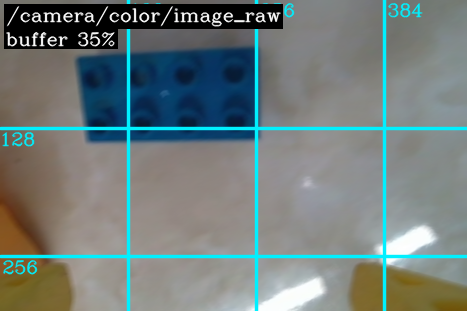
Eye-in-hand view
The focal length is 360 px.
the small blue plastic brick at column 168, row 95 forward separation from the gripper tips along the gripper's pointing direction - 1.9in
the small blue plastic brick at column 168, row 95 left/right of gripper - left
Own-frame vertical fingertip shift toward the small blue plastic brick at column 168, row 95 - up
